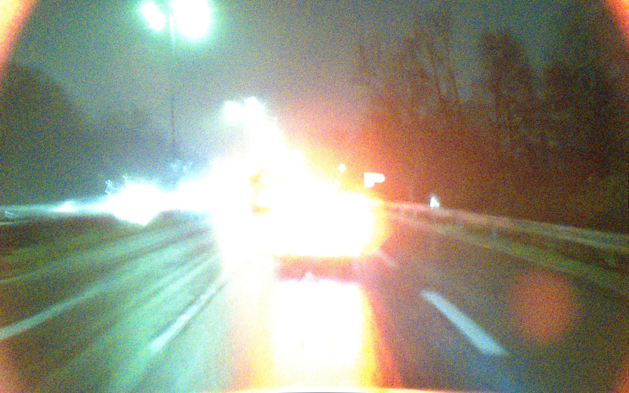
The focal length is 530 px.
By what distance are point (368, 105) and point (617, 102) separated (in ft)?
86.7

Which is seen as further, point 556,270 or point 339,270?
point 556,270

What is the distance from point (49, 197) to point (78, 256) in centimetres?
3483

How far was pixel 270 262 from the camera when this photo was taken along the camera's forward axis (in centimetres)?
1125

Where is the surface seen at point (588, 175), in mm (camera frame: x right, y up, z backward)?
(10616, 678, -20848)

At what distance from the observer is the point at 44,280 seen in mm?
8594

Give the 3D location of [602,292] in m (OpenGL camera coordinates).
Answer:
(4.40, -1.47, -8.21)

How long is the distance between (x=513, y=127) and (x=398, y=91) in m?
14.8

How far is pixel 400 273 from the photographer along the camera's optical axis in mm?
10115

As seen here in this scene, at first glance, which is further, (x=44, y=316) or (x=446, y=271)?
(x=446, y=271)

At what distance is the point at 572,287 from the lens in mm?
8771

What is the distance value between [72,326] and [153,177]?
2163 centimetres

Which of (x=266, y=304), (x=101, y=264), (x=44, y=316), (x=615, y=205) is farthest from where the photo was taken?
(x=615, y=205)

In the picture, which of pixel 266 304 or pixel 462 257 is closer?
pixel 266 304

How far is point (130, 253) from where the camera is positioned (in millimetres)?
12389

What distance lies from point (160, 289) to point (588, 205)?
14.0m

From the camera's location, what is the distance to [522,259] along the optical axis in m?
12.8

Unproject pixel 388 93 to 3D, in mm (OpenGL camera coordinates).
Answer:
(4602, 6363, -35343)

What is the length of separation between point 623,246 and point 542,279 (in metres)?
1.54

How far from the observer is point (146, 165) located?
1055 inches

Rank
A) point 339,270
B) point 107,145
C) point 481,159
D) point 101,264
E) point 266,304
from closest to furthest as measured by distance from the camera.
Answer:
point 266,304
point 339,270
point 101,264
point 481,159
point 107,145

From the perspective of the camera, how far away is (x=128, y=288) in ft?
26.6

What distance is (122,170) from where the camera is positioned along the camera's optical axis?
180 ft
